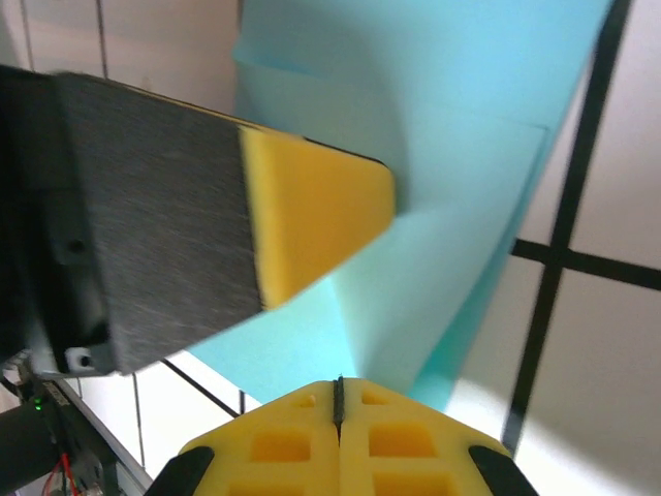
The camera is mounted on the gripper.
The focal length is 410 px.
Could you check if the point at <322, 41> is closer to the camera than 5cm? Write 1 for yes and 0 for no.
0
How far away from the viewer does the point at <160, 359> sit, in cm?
8.2cm
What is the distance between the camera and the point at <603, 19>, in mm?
70mm
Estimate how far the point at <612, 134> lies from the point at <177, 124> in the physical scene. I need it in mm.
77mm
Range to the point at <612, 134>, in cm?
7.3cm
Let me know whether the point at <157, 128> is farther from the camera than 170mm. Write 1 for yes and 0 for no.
0
